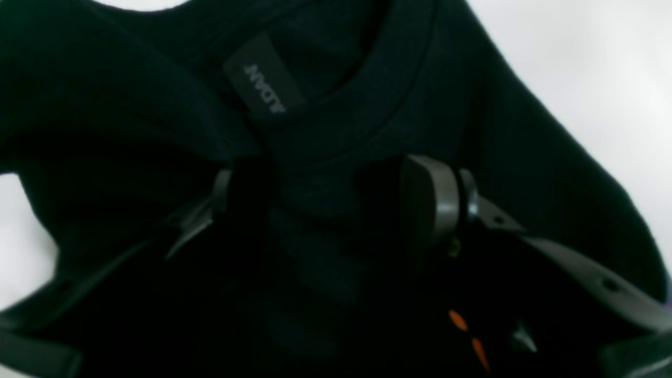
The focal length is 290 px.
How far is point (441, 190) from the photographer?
0.076 m

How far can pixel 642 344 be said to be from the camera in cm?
4.3

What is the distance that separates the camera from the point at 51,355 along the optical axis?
43 mm

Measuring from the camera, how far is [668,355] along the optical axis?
4.1 centimetres

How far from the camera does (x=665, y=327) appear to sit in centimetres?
4.4

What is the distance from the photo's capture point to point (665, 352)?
0.041 metres

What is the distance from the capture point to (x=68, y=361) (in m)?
0.043

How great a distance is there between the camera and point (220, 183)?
3.15 inches
